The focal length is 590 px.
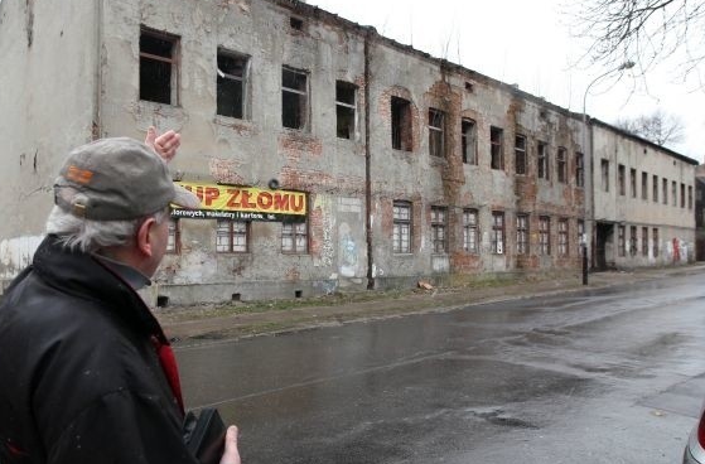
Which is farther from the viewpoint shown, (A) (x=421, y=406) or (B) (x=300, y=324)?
(B) (x=300, y=324)

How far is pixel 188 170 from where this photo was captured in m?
14.8

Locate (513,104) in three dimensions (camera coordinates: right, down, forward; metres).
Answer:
(7.14, -5.69, 27.37)

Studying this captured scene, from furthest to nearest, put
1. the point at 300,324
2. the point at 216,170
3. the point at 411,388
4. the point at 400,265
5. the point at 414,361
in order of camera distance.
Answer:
the point at 400,265
the point at 216,170
the point at 300,324
the point at 414,361
the point at 411,388

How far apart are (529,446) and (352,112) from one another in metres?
16.4

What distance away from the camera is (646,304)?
1576 centimetres

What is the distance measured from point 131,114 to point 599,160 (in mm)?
27664

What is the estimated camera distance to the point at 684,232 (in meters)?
45.9

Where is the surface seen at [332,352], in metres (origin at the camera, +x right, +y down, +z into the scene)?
(-0.32, 1.87, 9.10)

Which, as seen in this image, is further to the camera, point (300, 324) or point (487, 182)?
point (487, 182)

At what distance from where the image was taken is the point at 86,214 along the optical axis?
139 centimetres

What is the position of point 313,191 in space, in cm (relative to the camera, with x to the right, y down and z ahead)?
(-120, -123, 1785)

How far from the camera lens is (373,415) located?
5.55 meters

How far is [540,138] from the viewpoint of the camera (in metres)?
29.2

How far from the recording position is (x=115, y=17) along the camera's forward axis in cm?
1379

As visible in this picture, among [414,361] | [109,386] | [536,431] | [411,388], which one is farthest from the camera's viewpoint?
[414,361]

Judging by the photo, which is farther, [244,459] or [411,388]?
[411,388]

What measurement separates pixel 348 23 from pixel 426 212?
7.20 metres

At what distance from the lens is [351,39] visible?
19.6m

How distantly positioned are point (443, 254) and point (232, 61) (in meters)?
10.7

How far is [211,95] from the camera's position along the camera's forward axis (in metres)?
15.6

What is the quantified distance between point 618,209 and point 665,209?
29.0 feet

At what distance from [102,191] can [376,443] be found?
3.90 metres
